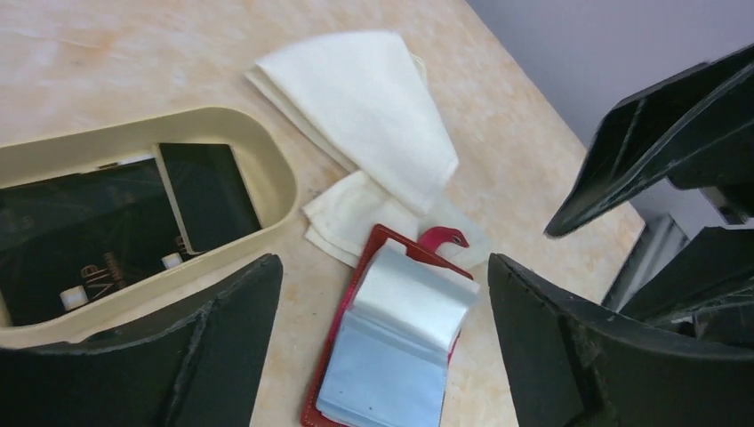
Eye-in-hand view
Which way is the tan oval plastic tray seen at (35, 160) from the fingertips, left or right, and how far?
left by 200 millimeters
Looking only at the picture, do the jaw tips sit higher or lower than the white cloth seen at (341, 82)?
lower
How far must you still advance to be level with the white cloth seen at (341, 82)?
249 millimeters
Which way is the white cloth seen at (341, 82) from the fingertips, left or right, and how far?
left by 40 millimeters
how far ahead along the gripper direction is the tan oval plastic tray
81 millimeters
